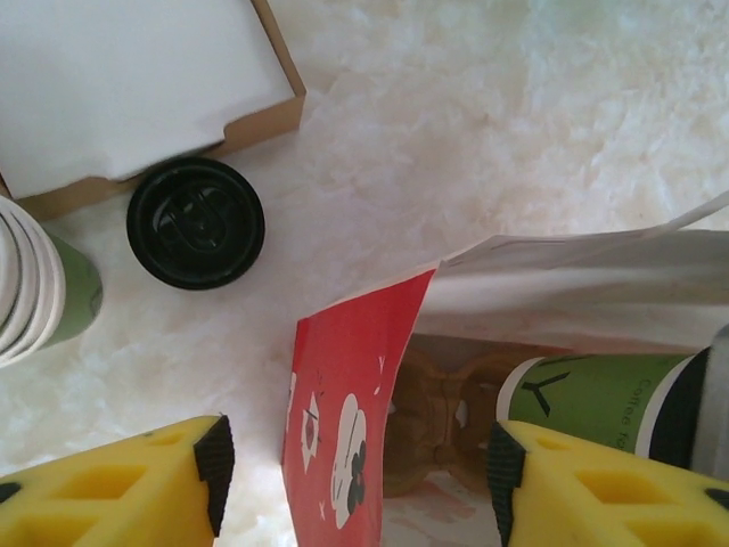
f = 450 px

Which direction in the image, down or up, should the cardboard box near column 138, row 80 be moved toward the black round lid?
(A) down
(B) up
A
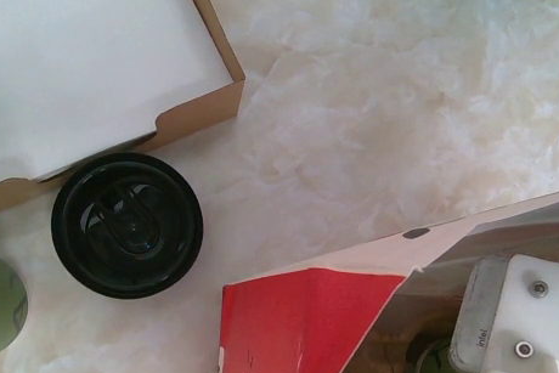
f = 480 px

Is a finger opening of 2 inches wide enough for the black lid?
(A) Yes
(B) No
B
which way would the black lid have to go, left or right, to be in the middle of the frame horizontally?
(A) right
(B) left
A
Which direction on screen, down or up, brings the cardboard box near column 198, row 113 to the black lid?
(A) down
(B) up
A
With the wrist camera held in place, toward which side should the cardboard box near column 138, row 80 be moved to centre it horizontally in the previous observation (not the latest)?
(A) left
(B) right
B
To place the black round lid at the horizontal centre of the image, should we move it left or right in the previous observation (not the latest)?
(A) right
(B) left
A
